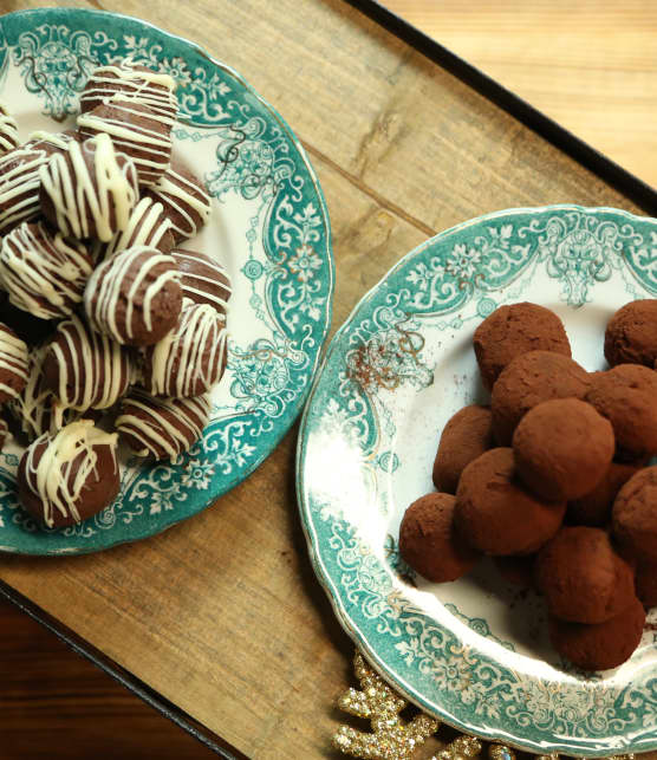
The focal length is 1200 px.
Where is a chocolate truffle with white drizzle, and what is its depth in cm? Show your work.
Position in the image: (69, 474)
Endpoints: (30, 513), (115, 433)
Size in the image = sqrt((115 - 30)**2 + (513 - 433)**2) = 117 px
True size ~ 3.3 cm
Depth = focal length * true size / size in the image = 1200 * 3.3 / 117 = 33.8 cm
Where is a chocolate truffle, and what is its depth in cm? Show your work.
Position in the image: (501, 508)
Endpoints: (463, 471), (540, 546)
Size in the image = sqrt((540 - 463)**2 + (546 - 471)**2) = 107 px
True size ~ 2.9 cm
Depth = focal length * true size / size in the image = 1200 * 2.9 / 107 = 32.5 cm
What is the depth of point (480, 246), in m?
0.369
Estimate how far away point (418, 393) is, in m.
0.369
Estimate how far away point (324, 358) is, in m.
0.365
